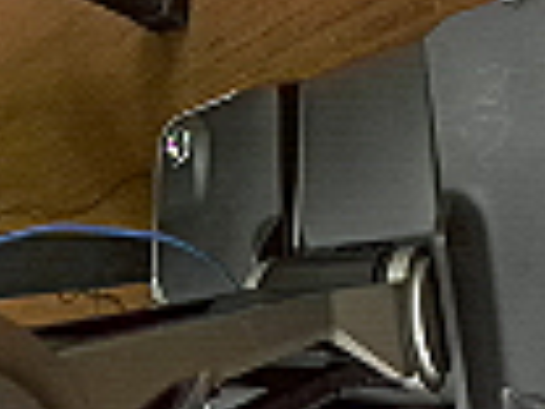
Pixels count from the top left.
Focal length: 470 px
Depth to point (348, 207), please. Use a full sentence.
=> In camera coordinates, point (348, 207) has a depth of 22.0 in.
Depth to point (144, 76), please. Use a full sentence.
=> In camera coordinates, point (144, 76) has a depth of 37.9 in.
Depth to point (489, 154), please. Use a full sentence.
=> In camera coordinates, point (489, 154) has a depth of 17.3 in.
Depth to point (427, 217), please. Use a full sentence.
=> In camera coordinates, point (427, 217) has a depth of 19.4 in.
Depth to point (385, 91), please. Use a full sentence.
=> In camera coordinates, point (385, 91) has a depth of 22.3 in.
